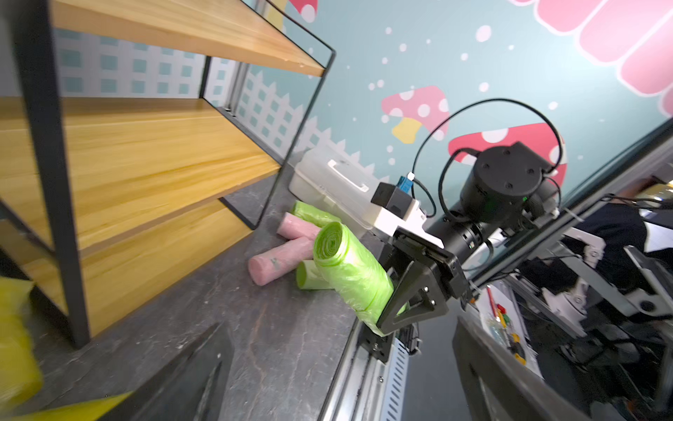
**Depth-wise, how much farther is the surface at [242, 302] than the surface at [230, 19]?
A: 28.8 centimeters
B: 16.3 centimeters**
B

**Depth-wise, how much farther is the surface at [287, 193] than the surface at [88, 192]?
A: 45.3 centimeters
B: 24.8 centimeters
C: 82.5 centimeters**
A

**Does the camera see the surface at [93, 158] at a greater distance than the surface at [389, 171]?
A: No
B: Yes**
A

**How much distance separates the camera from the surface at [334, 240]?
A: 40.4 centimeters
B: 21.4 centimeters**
B

